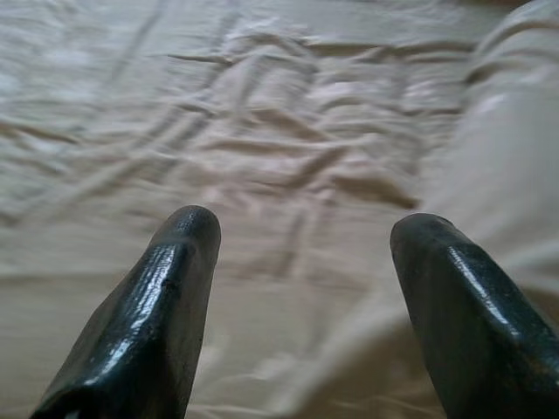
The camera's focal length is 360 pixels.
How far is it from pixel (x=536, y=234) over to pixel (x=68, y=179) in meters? 0.436 meters.
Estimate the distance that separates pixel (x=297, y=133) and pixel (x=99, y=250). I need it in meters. 0.262 meters.
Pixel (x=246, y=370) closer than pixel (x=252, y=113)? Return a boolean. True
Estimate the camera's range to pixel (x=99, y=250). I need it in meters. 0.337 meters.
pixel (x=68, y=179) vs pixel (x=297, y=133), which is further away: Pixel (x=297, y=133).
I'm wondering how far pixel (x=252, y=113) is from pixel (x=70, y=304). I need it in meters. 0.305 meters.
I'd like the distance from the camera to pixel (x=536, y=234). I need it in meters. 0.224 meters.
